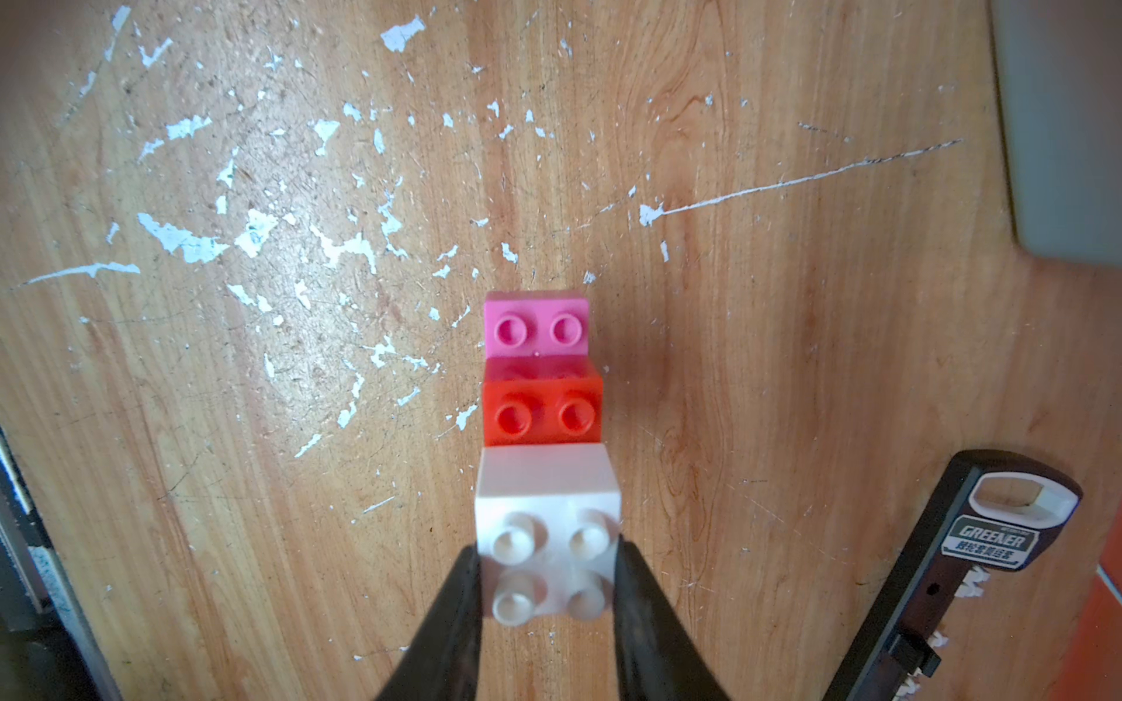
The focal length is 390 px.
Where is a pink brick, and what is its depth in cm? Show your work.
Location: (536, 328)
Endpoints: (484, 324), (589, 322)
Size in the image = sqrt((589 - 484)**2 + (324 - 322)**2) = 105 px
True size ~ 3.1 cm
Distance = focal length * true size / size in the image = 390 * 3.1 / 105 = 11.5 cm
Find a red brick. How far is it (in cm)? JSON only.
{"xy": [542, 409], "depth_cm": 10.2}
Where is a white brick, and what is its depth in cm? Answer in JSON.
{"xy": [547, 516], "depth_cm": 8.5}
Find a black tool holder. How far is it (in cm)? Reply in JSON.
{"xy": [972, 547], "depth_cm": 26.7}
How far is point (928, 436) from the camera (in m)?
0.26
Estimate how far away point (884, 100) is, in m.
0.20
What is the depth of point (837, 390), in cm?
24.4
